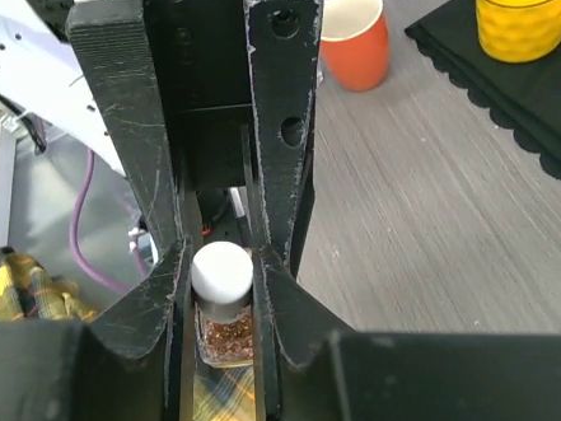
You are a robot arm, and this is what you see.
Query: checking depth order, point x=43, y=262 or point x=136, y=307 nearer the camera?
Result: Point x=136, y=307.
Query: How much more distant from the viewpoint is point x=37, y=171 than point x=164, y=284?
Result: 653 millimetres.
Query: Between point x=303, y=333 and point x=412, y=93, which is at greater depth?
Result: Point x=412, y=93.
